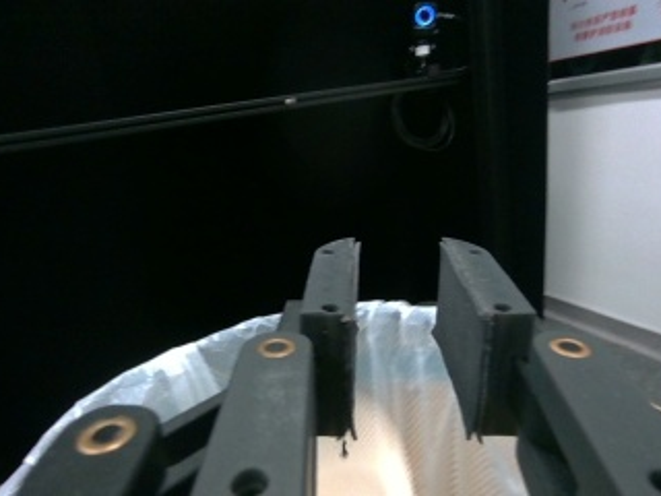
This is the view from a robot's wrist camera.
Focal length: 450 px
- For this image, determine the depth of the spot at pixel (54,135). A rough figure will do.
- approximately 109 cm
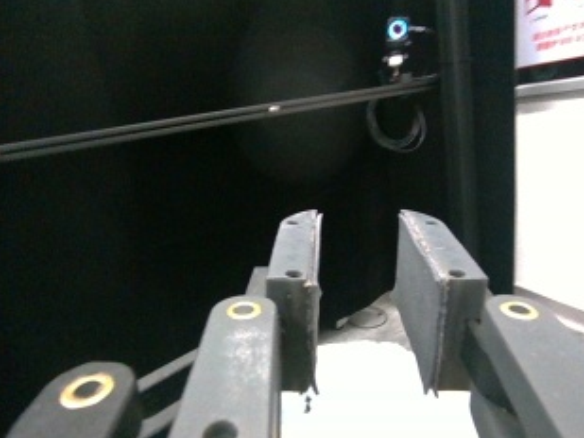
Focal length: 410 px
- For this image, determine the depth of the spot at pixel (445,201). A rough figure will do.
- approximately 166 cm
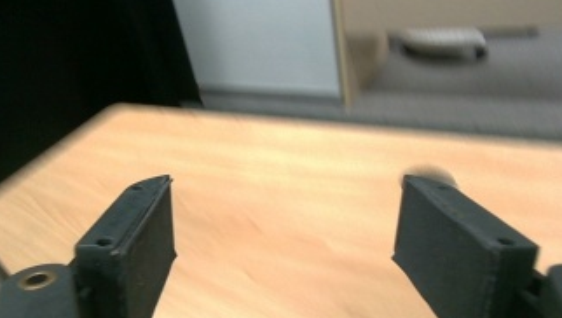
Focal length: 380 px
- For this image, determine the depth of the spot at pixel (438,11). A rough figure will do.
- approximately 133 cm
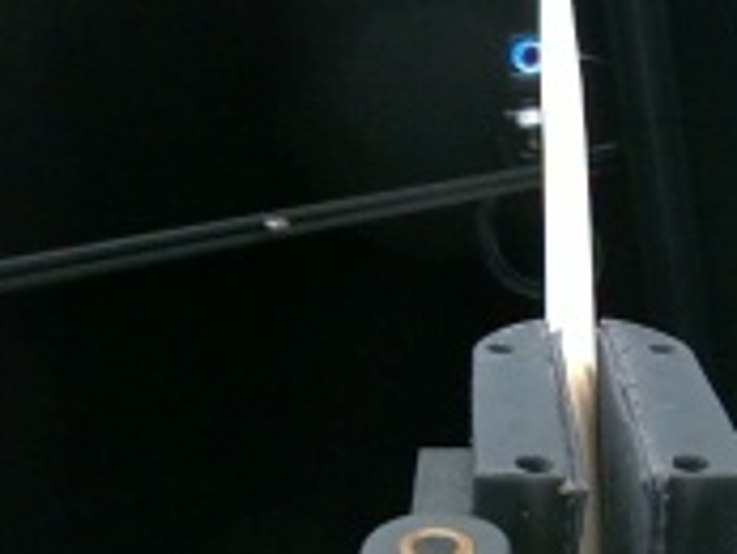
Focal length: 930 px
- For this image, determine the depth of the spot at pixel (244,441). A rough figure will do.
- approximately 143 cm
